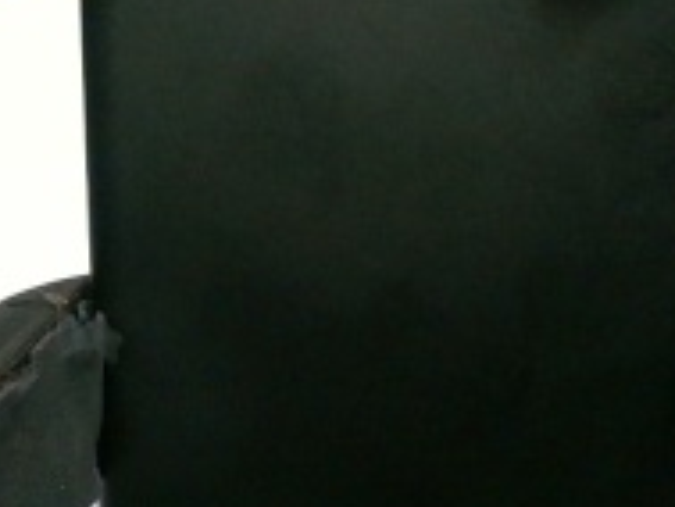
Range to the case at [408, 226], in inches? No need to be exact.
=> 3 in
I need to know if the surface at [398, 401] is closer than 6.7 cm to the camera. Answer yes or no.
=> no
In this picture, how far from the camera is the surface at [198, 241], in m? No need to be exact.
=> 0.08 m
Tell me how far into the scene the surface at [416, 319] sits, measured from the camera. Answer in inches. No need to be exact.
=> 3 in
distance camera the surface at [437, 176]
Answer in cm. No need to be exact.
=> 8 cm
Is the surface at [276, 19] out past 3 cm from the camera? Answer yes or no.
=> yes
